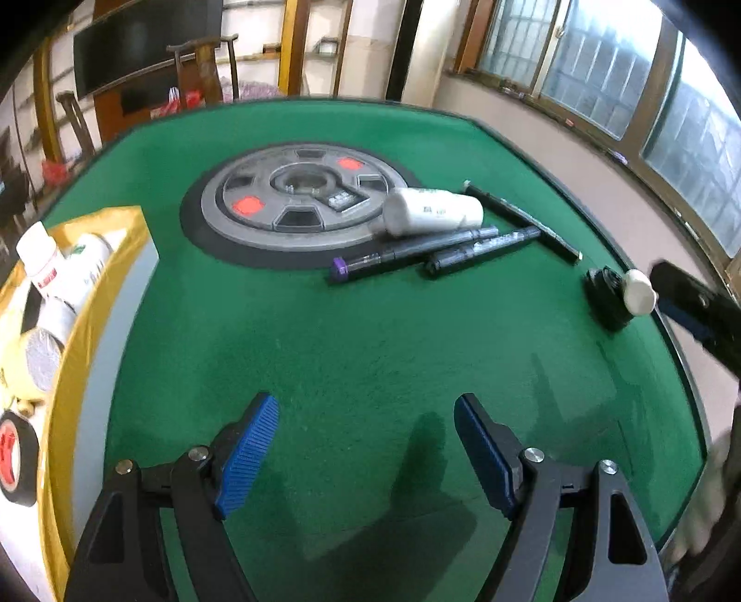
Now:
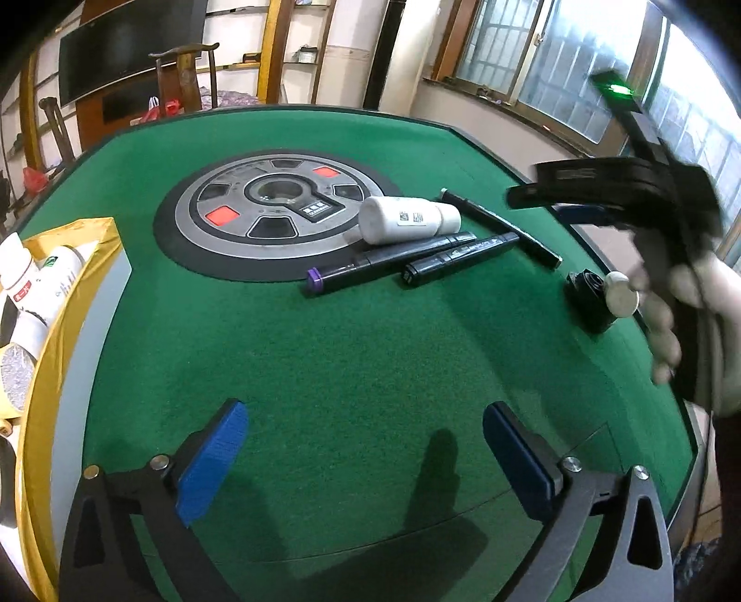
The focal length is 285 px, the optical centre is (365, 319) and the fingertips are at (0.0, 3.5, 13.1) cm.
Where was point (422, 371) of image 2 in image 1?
[438, 361]
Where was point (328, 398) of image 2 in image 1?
[348, 384]
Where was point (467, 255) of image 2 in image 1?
[488, 248]
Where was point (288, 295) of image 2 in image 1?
[313, 284]
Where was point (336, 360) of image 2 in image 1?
[357, 348]
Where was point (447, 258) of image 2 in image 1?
[469, 250]
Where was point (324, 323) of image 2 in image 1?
[348, 313]
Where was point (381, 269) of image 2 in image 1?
[405, 259]
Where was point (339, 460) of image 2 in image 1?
[354, 442]
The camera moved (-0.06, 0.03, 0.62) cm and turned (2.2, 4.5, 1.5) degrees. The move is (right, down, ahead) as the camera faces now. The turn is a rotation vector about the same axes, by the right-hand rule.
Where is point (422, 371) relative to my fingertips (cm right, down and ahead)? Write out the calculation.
In image 1: (438, 361)
Lens distortion: small
Corrected for the turn = (438, 361) rotated by (-2.2, -4.5, -1.5) degrees = (416, 370)
Disparity in x = 416 - 422 = -6 px, too small to triangulate
Depth ≈ 14.8 cm
Right of the camera = (x - centre x) · depth / focal length = (422 - 365) · 14.8 / 285 = 3.0 cm
Down from the camera = (y - centre y) · depth / focal length = (371 - 319) · 14.8 / 285 = 2.7 cm
Offset = (right, down, depth) - fingertips = (3.0, 2.7, 14.8) - (0.0, 3.5, 13.1) = (3.0, -0.8, 1.7) cm
Between the fingers? no
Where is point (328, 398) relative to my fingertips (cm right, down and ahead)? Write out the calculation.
In image 1: (348, 384)
Lens distortion: small
Corrected for the turn = (348, 384) rotated by (-2.2, -4.5, -1.5) degrees = (327, 397)
Disparity in x = 327 - 328 = -1 px, too small to triangulate
Depth ≈ 12.9 cm
Right of the camera ≈ -1.8 cm
Down from the camera ≈ 3.7 cm
Offset = (right, down, depth) - fingertips = (-1.8, 3.7, 12.9) - (0.0, 3.5, 13.1) = (-1.8, 0.2, -0.2) cm
Between the fingers? yes
